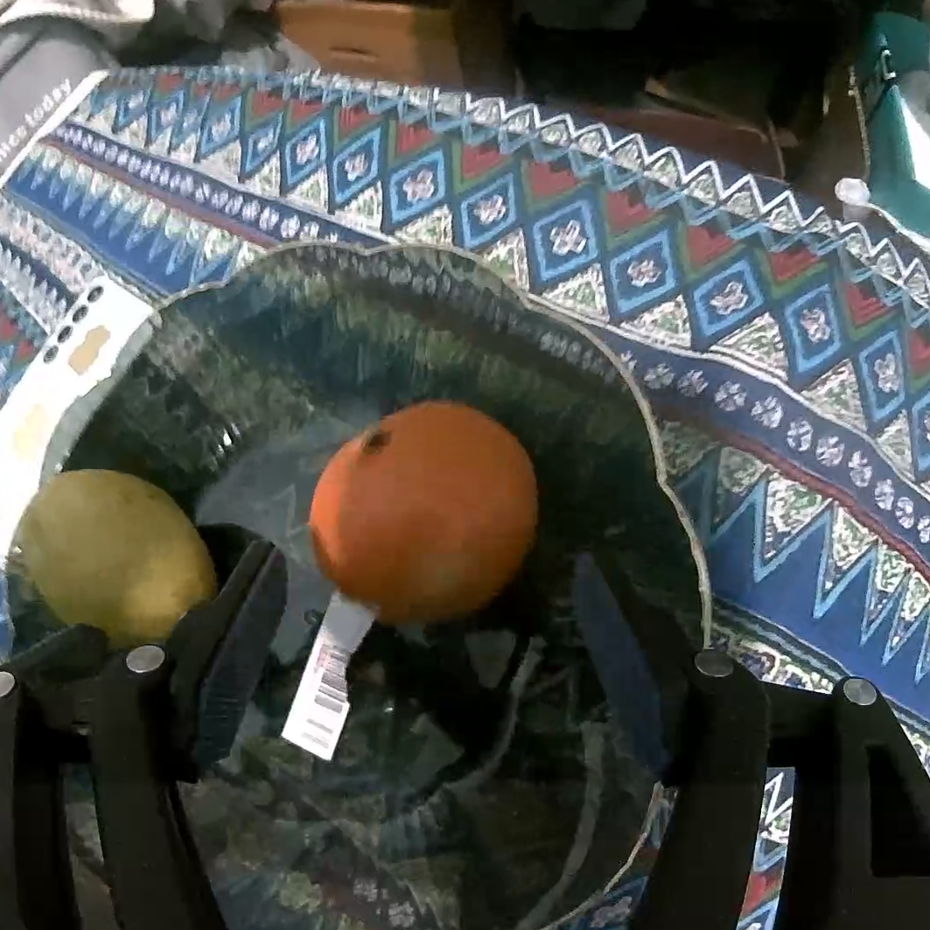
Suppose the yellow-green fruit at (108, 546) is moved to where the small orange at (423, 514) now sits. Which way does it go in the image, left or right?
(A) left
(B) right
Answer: B
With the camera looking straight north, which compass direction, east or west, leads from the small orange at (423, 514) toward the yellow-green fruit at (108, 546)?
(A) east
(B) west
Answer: B
